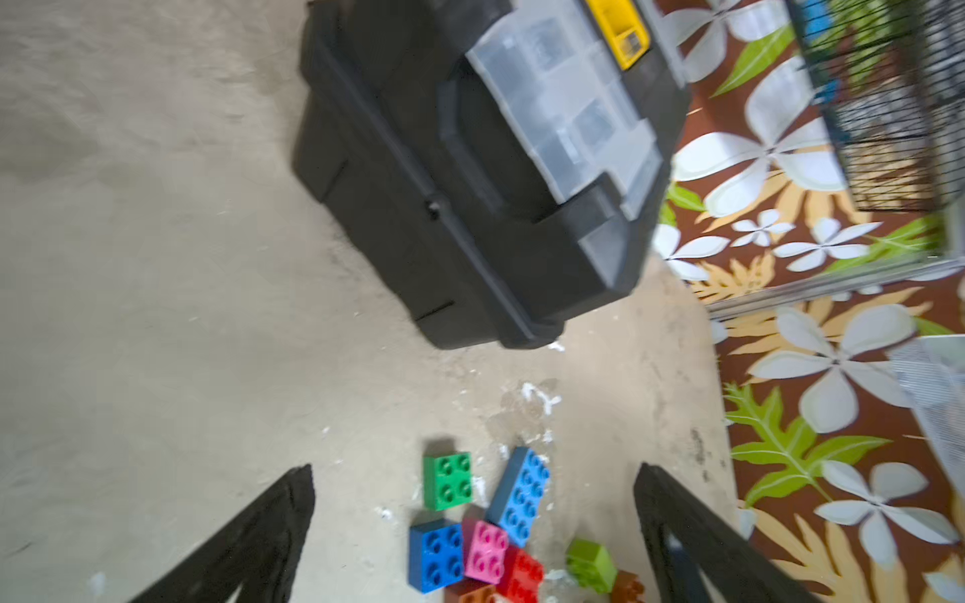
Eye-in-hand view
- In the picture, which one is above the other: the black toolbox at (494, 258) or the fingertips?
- The black toolbox at (494, 258) appears above the fingertips in the picture.
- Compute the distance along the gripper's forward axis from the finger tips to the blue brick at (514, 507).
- Still 10.9 centimeters.
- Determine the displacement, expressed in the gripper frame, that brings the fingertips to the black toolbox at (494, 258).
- Travel 0.8 centimeters right, 2.2 centimeters up and 11.1 centimeters forward.
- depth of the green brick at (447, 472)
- Somewhere near 24.4 centimeters.
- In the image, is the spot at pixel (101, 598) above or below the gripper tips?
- The spot at pixel (101, 598) appears below the gripper tips in the image.
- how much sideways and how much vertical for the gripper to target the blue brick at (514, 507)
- Roughly 2.9 centimeters right and 17.8 centimeters down.
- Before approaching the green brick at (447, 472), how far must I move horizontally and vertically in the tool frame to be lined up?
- The in-plane displacement from the gripper axis to the green brick at (447, 472) amounts to 2.3 centimeters left and 12.9 centimeters down.
